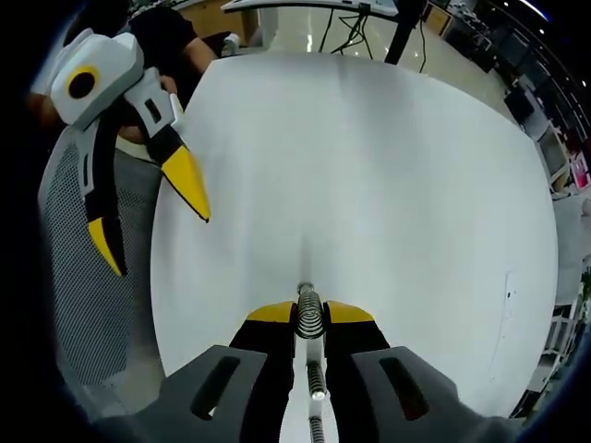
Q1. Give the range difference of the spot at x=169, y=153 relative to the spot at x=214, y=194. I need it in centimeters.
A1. -10.8 cm.

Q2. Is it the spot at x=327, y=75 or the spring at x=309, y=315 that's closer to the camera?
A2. The spring at x=309, y=315.

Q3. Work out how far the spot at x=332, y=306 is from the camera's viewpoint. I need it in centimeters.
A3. 10.0 cm.

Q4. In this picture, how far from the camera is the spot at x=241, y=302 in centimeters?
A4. 18.3 cm.

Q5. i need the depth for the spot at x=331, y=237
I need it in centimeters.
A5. 20.2 cm.

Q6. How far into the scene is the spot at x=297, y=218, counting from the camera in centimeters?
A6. 20.5 cm.

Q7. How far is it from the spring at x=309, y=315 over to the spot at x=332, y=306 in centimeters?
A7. 1.4 cm.

